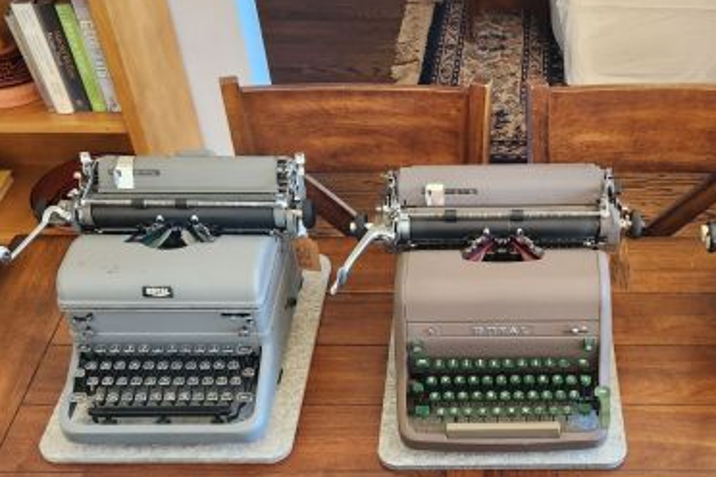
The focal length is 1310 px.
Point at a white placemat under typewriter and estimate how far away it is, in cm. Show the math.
Position in the image: (220, 452)
Edge pixels: (47, 460), (312, 356)
Size in pixels = sqrt((312 - 47)^2 + (460 - 356)^2) = 285 px
True size: about 38.5 cm
Distance = focal length * true size / size in pixels = 1310 * 38.5 / 285 = 177.0 cm
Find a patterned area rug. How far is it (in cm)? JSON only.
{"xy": [537, 49], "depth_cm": 384.8}
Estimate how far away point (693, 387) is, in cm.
183.1
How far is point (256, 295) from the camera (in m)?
1.716
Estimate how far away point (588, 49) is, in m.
3.490
